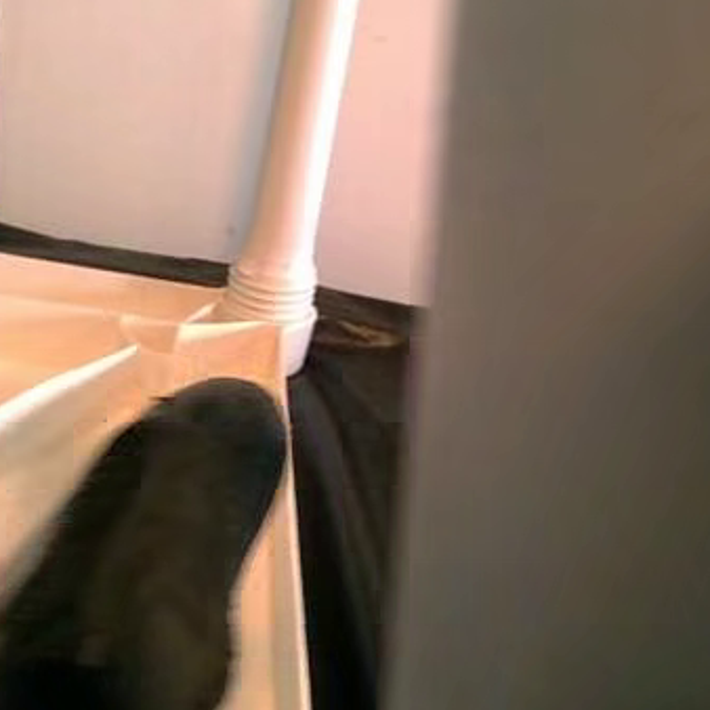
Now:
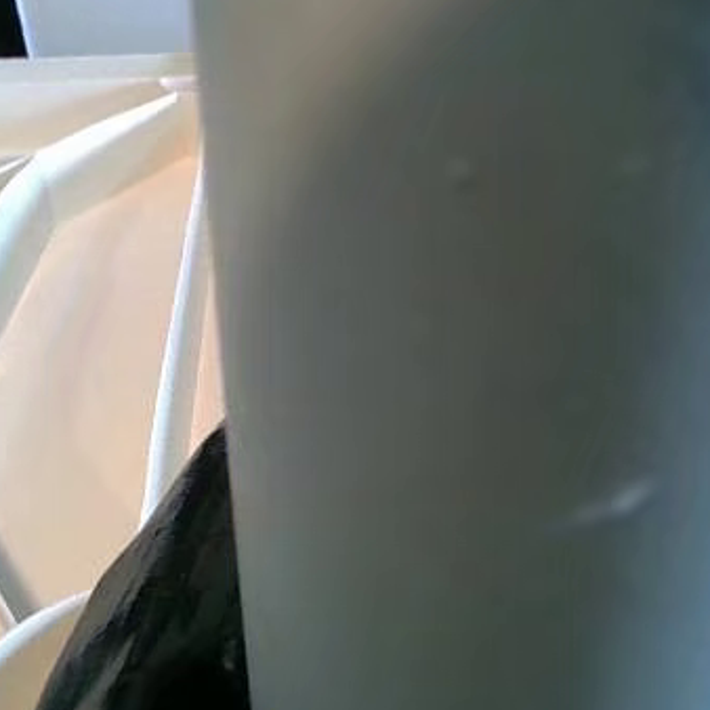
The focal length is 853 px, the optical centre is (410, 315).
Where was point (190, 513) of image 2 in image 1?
on the gripper
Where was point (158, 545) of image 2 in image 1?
on the gripper
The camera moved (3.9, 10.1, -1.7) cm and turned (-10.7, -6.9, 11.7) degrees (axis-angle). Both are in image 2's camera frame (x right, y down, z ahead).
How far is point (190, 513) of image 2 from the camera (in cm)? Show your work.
Match in image 1: it moves with the camera, so can't triangulate
Depth: about 6.6 cm
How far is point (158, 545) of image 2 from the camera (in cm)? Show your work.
Match in image 1: it moves with the camera, so can't triangulate
Depth: about 6.5 cm
